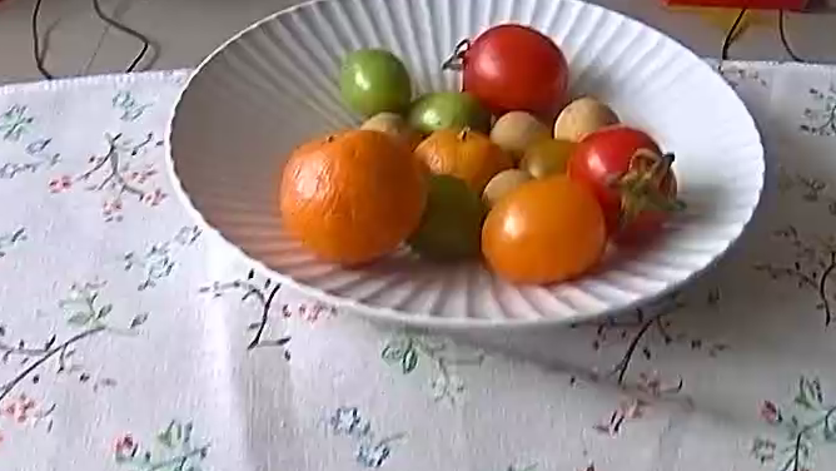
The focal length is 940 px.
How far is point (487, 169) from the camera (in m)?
0.305
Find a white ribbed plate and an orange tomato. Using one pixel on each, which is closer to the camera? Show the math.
White ribbed plate: pixel (263, 93), depth ~ 34.7 cm
Orange tomato: pixel (548, 234), depth ~ 26.4 cm
Compare the depths: 26.4 < 34.7
Answer: orange tomato
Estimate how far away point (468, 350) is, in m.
0.289
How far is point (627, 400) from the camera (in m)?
0.272
